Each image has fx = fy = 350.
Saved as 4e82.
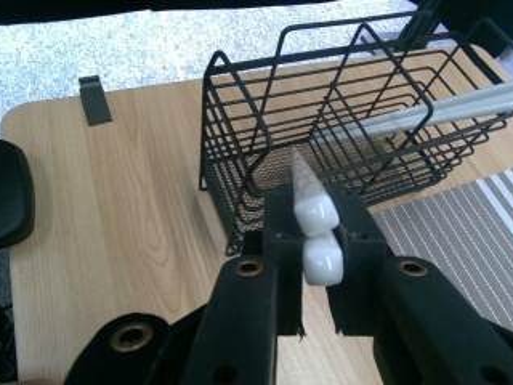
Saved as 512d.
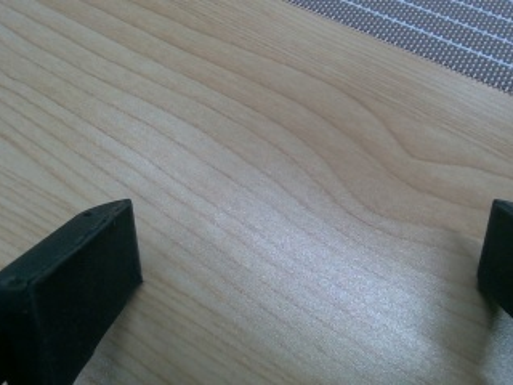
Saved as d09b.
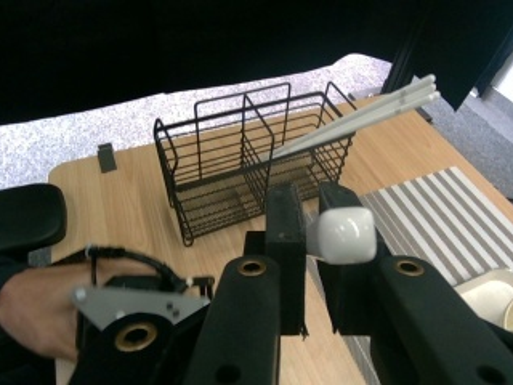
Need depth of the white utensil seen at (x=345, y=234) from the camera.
7.2cm
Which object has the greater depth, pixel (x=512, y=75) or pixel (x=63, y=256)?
pixel (x=512, y=75)
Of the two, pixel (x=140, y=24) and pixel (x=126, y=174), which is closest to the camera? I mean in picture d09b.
pixel (x=126, y=174)
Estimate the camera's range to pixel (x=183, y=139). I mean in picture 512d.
11.8cm
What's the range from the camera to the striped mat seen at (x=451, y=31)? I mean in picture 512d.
13.4cm
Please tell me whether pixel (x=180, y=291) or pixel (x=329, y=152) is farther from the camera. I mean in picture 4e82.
pixel (x=329, y=152)
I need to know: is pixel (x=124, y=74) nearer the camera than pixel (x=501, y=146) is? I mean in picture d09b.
yes
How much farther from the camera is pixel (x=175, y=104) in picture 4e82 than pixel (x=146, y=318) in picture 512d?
25.5cm
